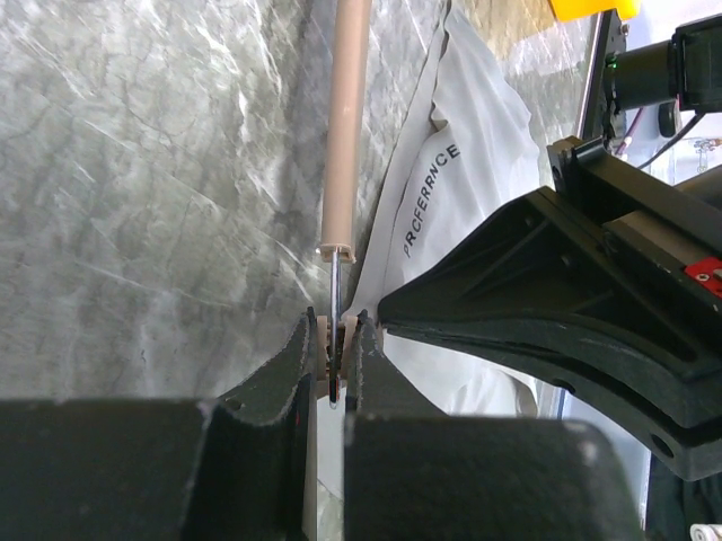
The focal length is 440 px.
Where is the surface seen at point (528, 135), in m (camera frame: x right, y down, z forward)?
(0.137, -0.111, 0.355)

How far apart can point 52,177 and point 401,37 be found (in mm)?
185

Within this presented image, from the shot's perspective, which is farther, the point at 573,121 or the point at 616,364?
the point at 573,121

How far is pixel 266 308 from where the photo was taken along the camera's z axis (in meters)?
0.175

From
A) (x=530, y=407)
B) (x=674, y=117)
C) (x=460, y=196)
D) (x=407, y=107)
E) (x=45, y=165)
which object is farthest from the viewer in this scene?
(x=674, y=117)

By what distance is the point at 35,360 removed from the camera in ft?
0.392

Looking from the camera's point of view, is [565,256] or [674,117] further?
[674,117]

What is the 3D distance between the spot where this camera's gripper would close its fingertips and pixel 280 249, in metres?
0.048

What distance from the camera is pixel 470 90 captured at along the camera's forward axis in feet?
0.932

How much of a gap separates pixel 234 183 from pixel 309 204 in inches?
1.45

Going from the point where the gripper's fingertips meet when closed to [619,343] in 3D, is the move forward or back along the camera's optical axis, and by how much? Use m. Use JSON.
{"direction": "back", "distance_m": 0.034}

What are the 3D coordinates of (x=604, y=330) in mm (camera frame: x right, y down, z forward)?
(67, 16, 120)

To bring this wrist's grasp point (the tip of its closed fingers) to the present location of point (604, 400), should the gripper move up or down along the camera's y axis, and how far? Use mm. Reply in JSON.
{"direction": "down", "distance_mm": 23}

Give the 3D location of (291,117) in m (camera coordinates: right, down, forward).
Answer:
(-0.028, -0.065, 0.183)

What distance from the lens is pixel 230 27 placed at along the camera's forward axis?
16.1 cm

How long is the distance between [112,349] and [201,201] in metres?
0.056

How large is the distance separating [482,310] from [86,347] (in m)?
0.130

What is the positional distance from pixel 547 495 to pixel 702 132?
86.9 cm

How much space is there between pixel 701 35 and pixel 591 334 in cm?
45.2

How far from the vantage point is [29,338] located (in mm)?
119

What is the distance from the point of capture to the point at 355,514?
29 millimetres

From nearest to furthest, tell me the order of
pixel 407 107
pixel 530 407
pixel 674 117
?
pixel 407 107
pixel 530 407
pixel 674 117

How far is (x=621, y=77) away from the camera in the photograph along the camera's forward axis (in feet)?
1.544

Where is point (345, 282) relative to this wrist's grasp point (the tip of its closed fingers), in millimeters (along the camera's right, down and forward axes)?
(0, -13, 57)

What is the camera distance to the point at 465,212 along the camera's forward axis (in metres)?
0.281

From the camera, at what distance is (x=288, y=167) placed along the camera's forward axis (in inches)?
7.14

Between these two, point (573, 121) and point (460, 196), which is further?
point (573, 121)
